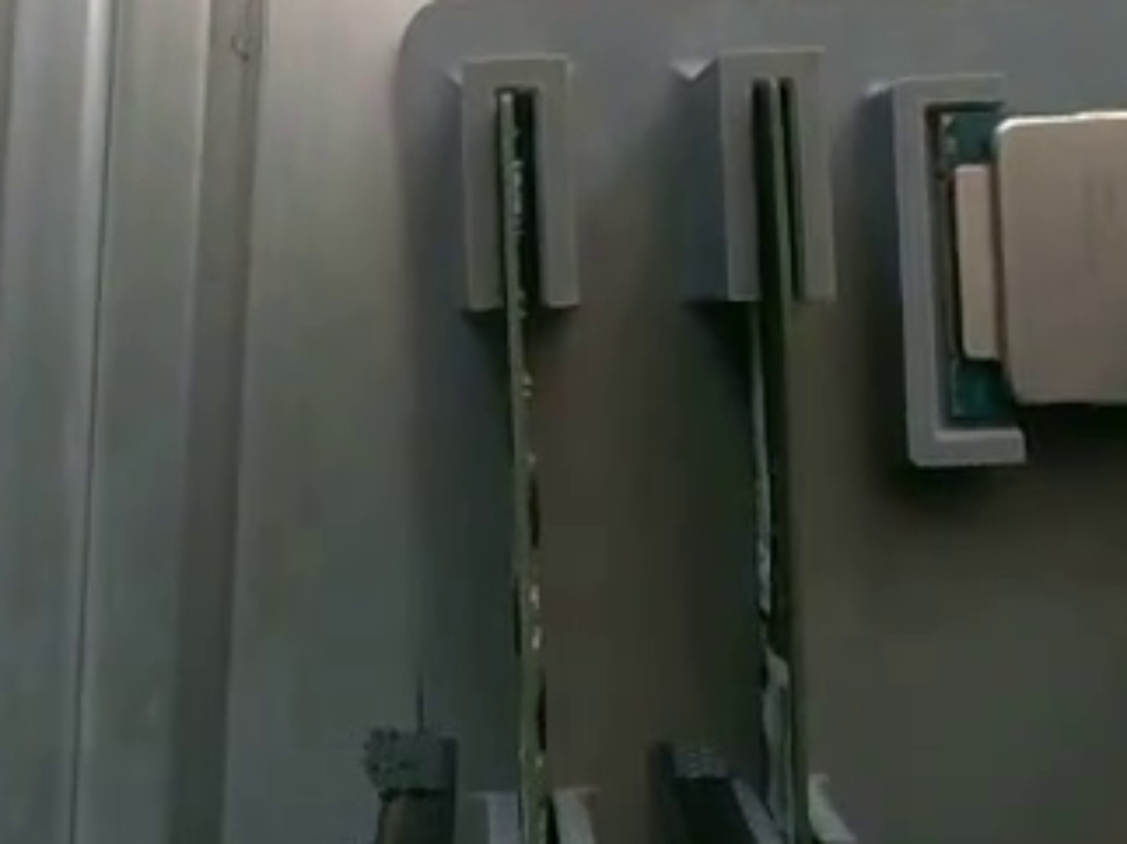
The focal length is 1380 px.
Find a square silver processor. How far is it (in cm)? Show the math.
Position in the image: (1125, 243)
Opposite edges: (1123, 113), (1123, 400)
Size in the image = 400 - 113 = 287 px
Real size: about 4.2 cm
Distance from the camera = focal length * real size / size in the image = 1380 * 4.2 / 287 = 20.2 cm
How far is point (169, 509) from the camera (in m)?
0.219
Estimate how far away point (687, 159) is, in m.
0.213
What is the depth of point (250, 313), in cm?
21.9
